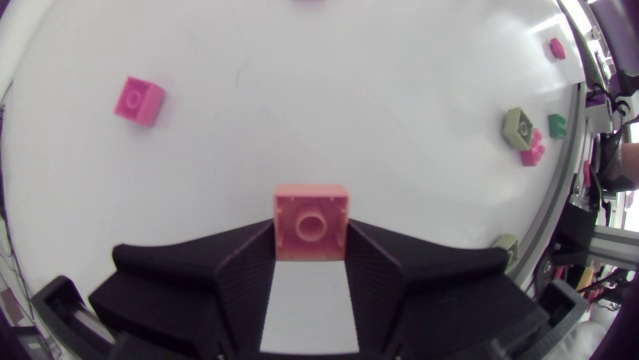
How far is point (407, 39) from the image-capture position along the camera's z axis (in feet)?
0.524

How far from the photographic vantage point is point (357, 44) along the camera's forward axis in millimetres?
156

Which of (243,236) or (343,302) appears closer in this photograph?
(243,236)

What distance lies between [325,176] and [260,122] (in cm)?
5.8

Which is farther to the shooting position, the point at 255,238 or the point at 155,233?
the point at 155,233

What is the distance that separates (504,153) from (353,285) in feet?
0.671

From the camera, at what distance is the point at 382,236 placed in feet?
0.235

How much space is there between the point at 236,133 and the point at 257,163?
0.026 metres

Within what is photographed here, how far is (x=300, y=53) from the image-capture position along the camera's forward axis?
0.503ft

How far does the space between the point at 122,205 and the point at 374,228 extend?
193 millimetres

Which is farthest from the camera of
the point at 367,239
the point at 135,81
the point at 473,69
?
the point at 473,69

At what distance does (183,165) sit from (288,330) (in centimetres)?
15.3

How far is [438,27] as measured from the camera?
6.42 inches

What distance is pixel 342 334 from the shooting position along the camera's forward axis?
0.494 feet

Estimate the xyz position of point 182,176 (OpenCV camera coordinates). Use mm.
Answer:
(-93, 10, 145)

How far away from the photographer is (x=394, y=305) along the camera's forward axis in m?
0.042

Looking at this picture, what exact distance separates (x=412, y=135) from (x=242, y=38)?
0.493ft

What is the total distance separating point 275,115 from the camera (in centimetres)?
15.1

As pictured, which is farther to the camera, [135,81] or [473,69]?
[473,69]

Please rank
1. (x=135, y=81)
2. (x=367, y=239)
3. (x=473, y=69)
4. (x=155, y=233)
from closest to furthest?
1. (x=367, y=239)
2. (x=135, y=81)
3. (x=155, y=233)
4. (x=473, y=69)

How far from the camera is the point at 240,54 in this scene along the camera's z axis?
0.150 metres

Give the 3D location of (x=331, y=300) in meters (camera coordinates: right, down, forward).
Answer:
(0.017, 0.105, 0.150)

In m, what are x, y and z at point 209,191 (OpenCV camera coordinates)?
(-0.071, 0.020, 0.146)
